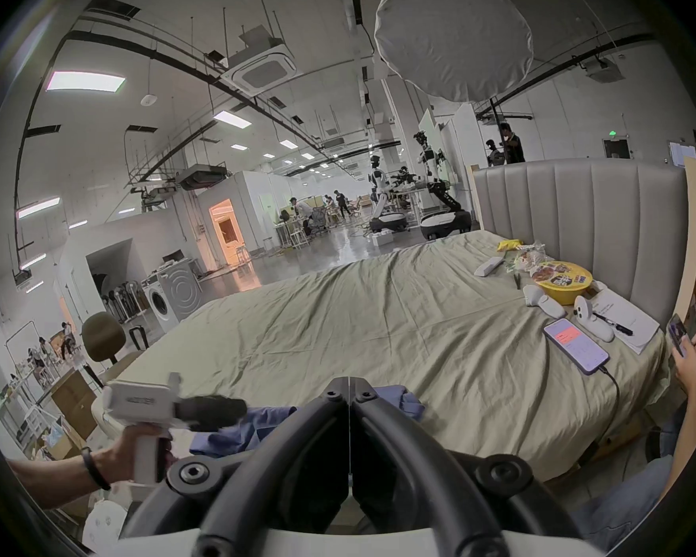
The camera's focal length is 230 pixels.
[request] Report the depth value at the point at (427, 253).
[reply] 1.04 metres
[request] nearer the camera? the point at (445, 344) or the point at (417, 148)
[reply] the point at (445, 344)
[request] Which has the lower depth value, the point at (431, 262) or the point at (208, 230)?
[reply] the point at (431, 262)
